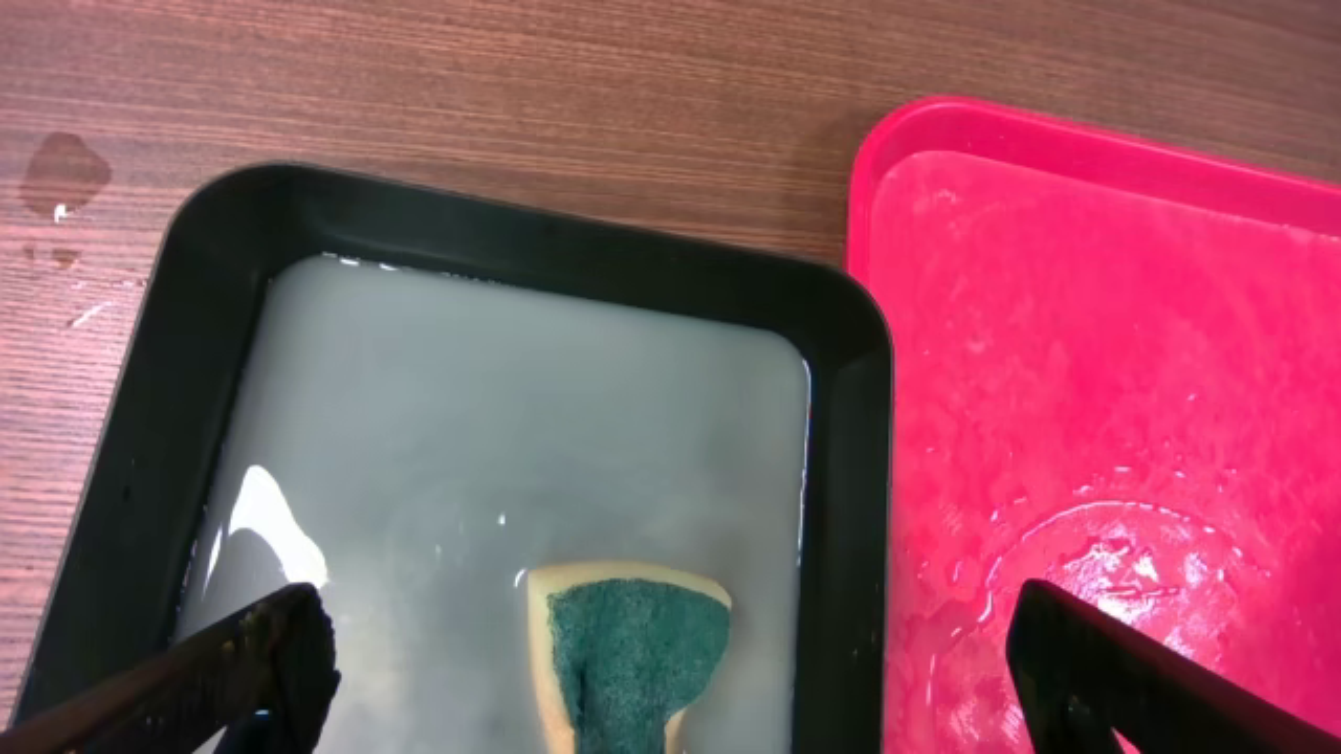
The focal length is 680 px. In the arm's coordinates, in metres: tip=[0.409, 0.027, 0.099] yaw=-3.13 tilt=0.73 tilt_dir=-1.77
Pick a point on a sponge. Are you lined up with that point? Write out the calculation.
Sponge: pixel (671, 641)
Where the gripper would land if lowered straight down: (611, 592)
Offset right in the picture ≈ 0.015 m
Offset up in the picture ≈ -0.012 m
Picture right, in the arm's axes = (cos(yaw), sin(yaw)) = (cos(-3.13), sin(-3.13)) = (-1.000, -0.012)
Picture up, in the arm's axes = (-sin(yaw), cos(yaw)) = (0.012, -1.000)
Move = offset right × picture right + offset up × picture up = 0.015 × (-1.000, -0.012) + (-0.012) × (0.012, -1.000) = (-0.015, 0.012) m
Goal = tip + move = (0.409, 0.027) + (-0.015, 0.012) = (0.394, 0.039) m
Length of the move = √((-0.015)² + 0.012²) = 0.019 m
Lined up (within 0.02 m)? 0.019 < 0.02, so yes
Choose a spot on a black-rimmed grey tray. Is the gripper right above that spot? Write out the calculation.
Black-rimmed grey tray: pixel (851, 482)
Where the gripper would land if lowered straight down: (611, 592)
Offset right in the picture ≈ 0.068 m
Offset up in the picture ≈ 0.029 m
Picture right, in the arm's axes = (cos(yaw), sin(yaw)) = (cos(-3.13), sin(-3.13)) = (-1.000, -0.012)
Picture up, in the arm's axes = (-sin(yaw), cos(yaw)) = (0.012, -1.000)
Move = offset right × picture right + offset up × picture up = 0.068 × (-1.000, -0.012) + 0.029 × (0.012, -1.000) = (-0.068, -0.030) m
Goal = tip + move = (0.409, 0.027) + (-0.068, -0.030) = (0.341, -0.003) m
Length of the move = √((-0.068)² + (-0.030)²) = 0.074 m
Lined up (within 0.02 m)? 0.074 ≥ 0.02, so no
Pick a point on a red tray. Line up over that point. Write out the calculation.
Red tray: pixel (1109, 359)
Where the gripper would land if lowered straight down: (611, 592)
Offset right in the picture ≈ 0.186 m
Offset up in the picture ≈ 0.081 m
Picture right, in the arm's axes = (cos(yaw), sin(yaw)) = (cos(-3.13), sin(-3.13)) = (-1.000, -0.012)
Picture up, in the arm's axes = (-sin(yaw), cos(yaw)) = (0.012, -1.000)
Move = offset right × picture right + offset up × picture up = 0.186 × (-1.000, -0.012) + 0.081 × (0.012, -1.000) = (-0.185, -0.083) m
Goal = tip + move = (0.409, 0.027) + (-0.185, -0.083) = (0.224, -0.056) m
Length of the move = √((-0.185)² + (-0.083)²) = 0.203 m
Lined up before the move (within 0.02 m)? 0.203 ≥ 0.02, so no
